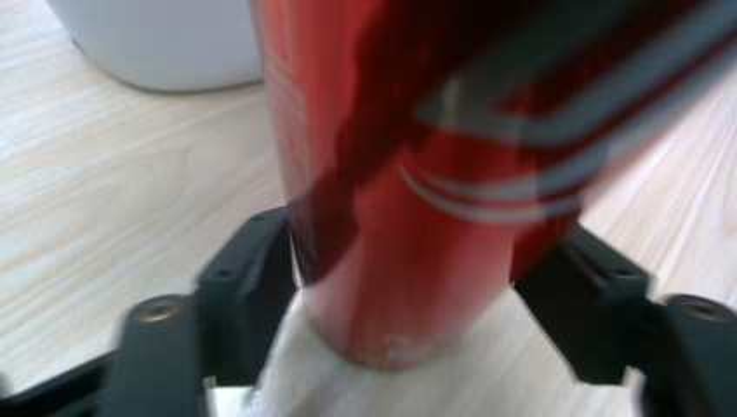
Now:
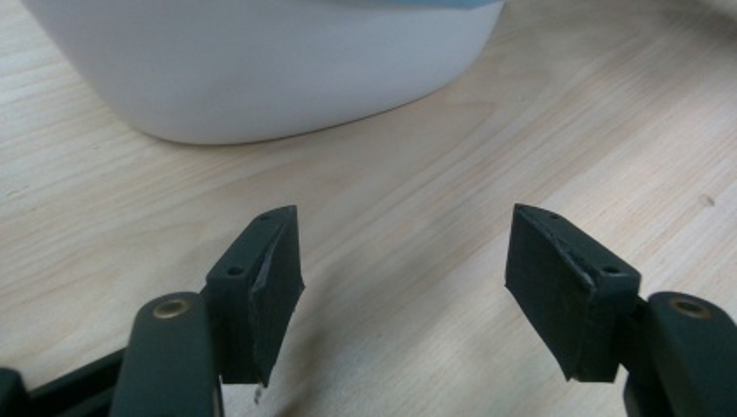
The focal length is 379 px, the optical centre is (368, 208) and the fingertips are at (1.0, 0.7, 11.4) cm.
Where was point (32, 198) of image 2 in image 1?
[35, 141]
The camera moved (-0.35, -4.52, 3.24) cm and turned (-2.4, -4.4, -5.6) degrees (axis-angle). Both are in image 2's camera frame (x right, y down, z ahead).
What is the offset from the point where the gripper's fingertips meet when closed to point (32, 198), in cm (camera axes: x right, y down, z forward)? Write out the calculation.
Match in image 1: (35, 141)
Lens distortion: small
Without the rotation = (35, 141) rotated by (2.4, 4.4, 5.6) degrees = (89, 100)
Disparity in y = 100 − 198 = -98 px
Pixels from centre = 100 − 208 = -108 px
Depth = (focal length × move down − pixels from centre × move ahead) ÷ disparity = (379 × (-4.52) − (-108) × 3.24) ÷ (-98) = (-1713.08 − (-349.92)) ÷ (-98) = -1363.16 ÷ (-98) = 13.9 cm
Right of the camera ≈ -12.5 cm
Down from the camera ≈ -0.4 cm
Offset = (right, down, depth) − fingertips = (-12.5, -0.4, 13.9) − (1.0, 0.7, 11.4) = (-13.5, -1.1, 2.5) cm
Between the fingers? no
